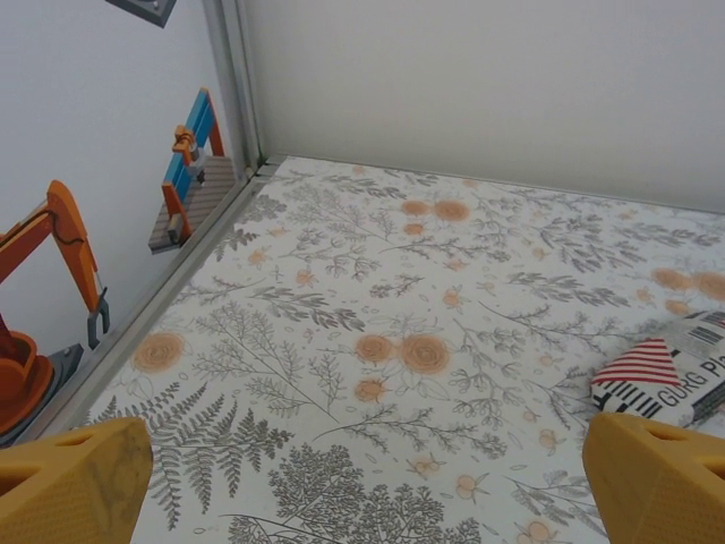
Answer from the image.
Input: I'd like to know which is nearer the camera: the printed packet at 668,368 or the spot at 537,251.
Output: the printed packet at 668,368
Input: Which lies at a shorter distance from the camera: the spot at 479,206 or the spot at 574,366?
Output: the spot at 574,366
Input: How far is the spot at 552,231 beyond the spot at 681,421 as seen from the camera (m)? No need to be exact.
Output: 0.19 meters
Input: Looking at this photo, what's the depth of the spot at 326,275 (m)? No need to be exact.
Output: 0.43 meters
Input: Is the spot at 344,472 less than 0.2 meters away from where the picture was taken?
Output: no
